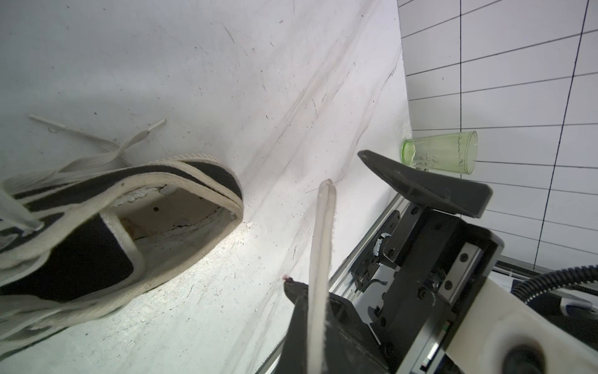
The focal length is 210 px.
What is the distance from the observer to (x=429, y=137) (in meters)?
0.473

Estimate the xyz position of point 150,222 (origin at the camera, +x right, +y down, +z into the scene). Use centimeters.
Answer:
(-13.8, 2.9, 18.4)

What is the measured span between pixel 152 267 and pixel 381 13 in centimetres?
50.1

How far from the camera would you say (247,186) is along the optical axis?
0.258 m

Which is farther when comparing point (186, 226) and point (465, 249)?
point (186, 226)

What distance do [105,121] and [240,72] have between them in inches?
5.14

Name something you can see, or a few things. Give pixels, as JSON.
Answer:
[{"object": "green glass", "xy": [440, 152]}]

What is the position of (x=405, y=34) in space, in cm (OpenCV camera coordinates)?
(24.0, -35.1, 51.6)

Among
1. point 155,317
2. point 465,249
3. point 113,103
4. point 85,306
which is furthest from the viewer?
point 155,317

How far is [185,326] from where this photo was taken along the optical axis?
233 mm

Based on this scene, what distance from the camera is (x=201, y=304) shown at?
0.241m

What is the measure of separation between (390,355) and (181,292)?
0.686ft

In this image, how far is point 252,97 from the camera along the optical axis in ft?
0.815

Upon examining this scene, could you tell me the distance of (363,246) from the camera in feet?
1.515

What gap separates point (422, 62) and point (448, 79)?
7.3 centimetres

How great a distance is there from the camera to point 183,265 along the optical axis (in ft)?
0.503

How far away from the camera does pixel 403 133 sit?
516 mm

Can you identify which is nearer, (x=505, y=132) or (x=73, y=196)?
(x=73, y=196)
